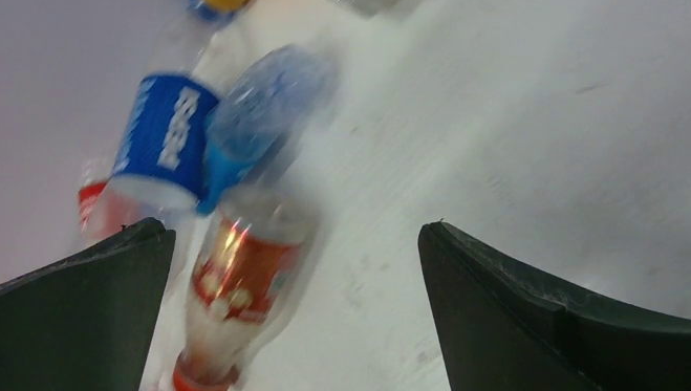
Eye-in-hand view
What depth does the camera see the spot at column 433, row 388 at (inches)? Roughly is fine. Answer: Approx. 9 inches.
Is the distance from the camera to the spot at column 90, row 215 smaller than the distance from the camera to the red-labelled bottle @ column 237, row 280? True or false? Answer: False.
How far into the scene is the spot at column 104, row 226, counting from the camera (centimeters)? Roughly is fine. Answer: Approx. 35 centimeters.
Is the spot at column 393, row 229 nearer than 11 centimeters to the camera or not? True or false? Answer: False.
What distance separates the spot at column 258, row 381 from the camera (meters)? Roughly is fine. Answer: Approx. 0.31 meters.
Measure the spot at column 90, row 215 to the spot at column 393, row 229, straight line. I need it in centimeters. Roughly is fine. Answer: Approx. 26 centimeters.
